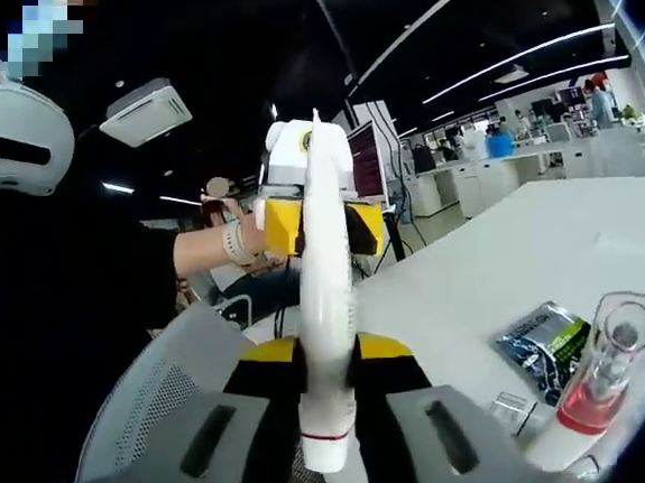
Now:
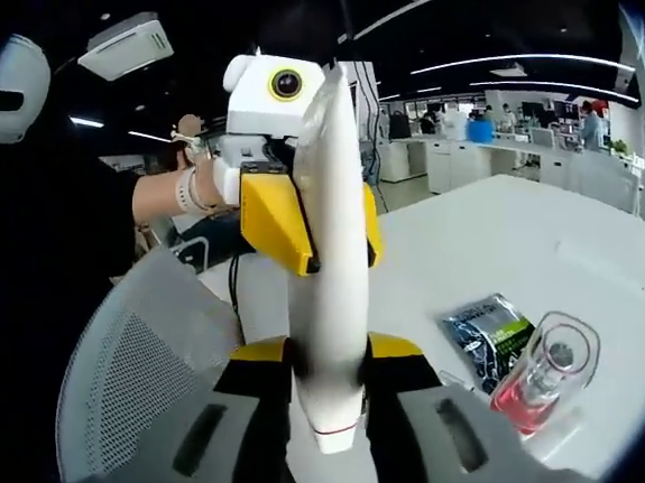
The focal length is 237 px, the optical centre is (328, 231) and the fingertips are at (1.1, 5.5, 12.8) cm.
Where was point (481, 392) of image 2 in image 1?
[544, 405]
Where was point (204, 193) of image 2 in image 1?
[249, 240]
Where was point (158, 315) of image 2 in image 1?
[200, 366]
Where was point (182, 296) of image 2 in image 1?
[225, 348]
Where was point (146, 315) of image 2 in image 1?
[186, 367]
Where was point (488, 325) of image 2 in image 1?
[543, 336]
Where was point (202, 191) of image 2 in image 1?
[247, 238]
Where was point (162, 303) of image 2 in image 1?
[203, 354]
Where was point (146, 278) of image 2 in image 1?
[186, 329]
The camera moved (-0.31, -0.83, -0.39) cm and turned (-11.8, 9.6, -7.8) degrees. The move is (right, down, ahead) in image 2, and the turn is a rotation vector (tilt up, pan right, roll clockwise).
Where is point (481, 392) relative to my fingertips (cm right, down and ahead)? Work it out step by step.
Match in image 1: (544, 405)
Lens distortion: too large to triangulate
Depth by eye ≈ 15.9 cm
Right of the camera ≈ 15.6 cm
Down from the camera ≈ 16.4 cm
From the fingertips = (right, down, depth) − fingertips = (15.6, 16.4, 15.9) − (1.1, 5.5, 12.8) = (14.5, 10.9, 3.1) cm
Between the fingers? no
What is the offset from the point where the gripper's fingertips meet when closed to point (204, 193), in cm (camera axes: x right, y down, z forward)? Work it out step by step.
Match in image 1: (249, 240)
Lens distortion: too large to triangulate
Depth by eye ≈ 21.7 cm
Right of the camera ≈ -12.6 cm
Down from the camera ≈ -3.9 cm
From the fingertips = (right, down, depth) − fingertips = (-12.6, -3.9, 21.7) − (1.1, 5.5, 12.8) = (-13.7, -9.4, 8.9) cm
Between the fingers? no
